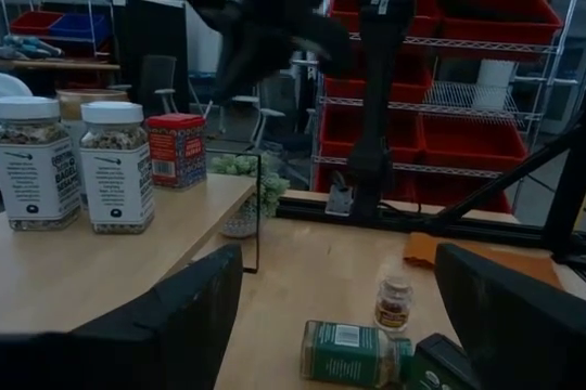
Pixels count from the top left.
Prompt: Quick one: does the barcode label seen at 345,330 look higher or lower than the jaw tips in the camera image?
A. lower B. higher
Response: A. lower

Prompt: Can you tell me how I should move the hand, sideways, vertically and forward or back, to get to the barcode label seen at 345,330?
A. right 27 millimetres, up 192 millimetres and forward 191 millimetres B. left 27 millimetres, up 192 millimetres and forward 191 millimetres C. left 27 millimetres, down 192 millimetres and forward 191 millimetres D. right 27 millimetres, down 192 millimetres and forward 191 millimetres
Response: D. right 27 millimetres, down 192 millimetres and forward 191 millimetres

